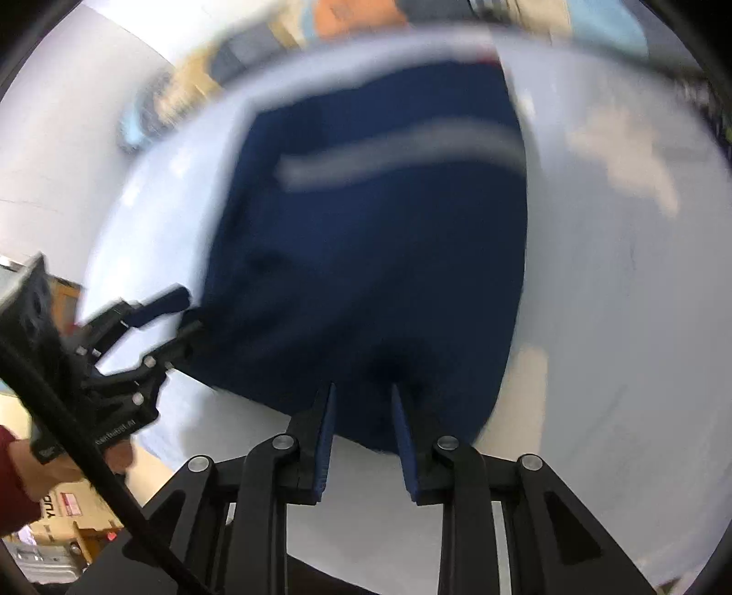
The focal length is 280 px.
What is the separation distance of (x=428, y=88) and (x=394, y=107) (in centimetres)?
4.5

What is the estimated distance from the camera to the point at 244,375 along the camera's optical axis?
20.2 centimetres

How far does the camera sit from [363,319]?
16.9 cm

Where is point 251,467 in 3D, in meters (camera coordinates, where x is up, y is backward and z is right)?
(-0.040, -0.061, -0.029)

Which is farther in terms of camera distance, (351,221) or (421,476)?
(351,221)

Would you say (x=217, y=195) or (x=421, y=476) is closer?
(x=421, y=476)

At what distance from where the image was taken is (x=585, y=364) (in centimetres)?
15.1

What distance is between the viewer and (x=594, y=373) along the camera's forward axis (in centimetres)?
14.7

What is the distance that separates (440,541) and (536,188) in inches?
11.73

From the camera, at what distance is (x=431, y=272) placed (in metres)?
0.169

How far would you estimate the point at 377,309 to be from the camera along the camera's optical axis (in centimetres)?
16.9

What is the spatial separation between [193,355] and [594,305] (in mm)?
310

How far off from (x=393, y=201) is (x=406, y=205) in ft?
0.033

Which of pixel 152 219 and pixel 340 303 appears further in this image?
pixel 152 219

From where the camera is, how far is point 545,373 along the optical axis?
0.162 m

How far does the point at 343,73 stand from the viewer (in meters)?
0.324

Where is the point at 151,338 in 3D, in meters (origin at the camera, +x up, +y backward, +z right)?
(-0.037, -0.336, -0.316)

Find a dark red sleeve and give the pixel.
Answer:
(14, 485)
